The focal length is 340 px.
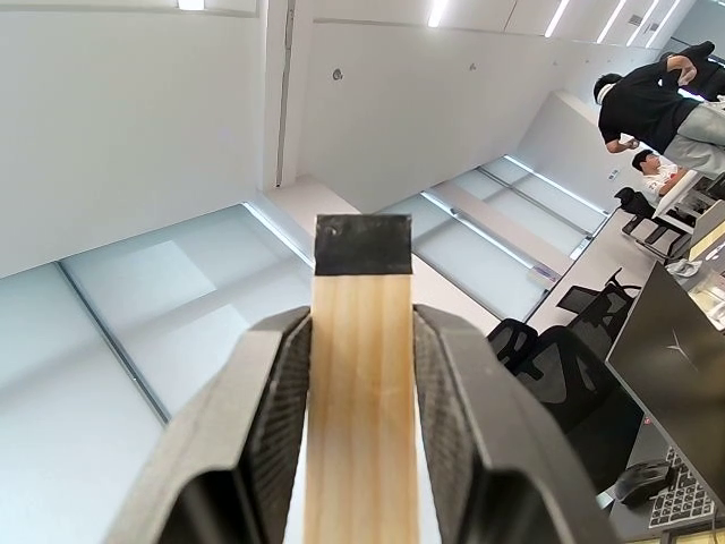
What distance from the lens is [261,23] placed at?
5.137 ft

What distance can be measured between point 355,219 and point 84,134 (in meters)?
1.80

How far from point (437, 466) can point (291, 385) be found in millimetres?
37

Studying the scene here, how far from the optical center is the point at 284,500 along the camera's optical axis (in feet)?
0.25

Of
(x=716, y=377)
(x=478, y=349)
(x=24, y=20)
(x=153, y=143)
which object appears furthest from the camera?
(x=153, y=143)

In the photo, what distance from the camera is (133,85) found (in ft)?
4.55

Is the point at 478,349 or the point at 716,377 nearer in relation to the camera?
the point at 478,349

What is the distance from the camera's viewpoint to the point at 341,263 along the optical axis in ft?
0.33

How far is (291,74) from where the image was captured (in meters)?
1.82

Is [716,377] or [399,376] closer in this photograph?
[399,376]

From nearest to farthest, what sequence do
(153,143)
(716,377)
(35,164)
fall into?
(716,377) → (35,164) → (153,143)

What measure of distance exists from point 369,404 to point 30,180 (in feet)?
6.20

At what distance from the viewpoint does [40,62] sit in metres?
1.15

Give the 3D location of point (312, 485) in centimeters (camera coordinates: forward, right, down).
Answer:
(8.8, -1.3, 4.9)

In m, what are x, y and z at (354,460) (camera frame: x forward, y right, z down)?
(0.087, -0.002, 0.043)

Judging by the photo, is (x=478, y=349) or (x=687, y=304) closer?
(x=478, y=349)

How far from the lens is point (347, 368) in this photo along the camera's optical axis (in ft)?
0.30

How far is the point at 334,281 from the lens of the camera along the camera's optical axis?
0.10 metres

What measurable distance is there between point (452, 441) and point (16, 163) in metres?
1.88

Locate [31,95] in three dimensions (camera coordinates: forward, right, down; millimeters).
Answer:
(1187, -1170, -690)

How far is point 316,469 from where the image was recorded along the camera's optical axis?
8.8 cm

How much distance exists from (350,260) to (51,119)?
1.77 metres

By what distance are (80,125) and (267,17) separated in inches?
36.37
